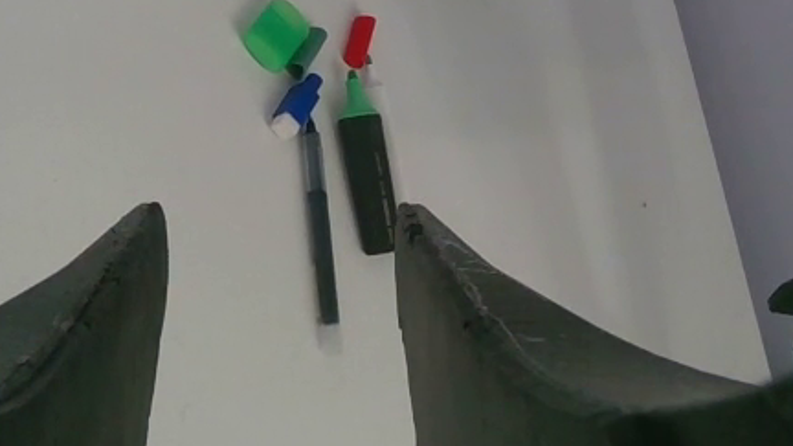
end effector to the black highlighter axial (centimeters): 18
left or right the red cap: right
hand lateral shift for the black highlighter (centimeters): right by 4
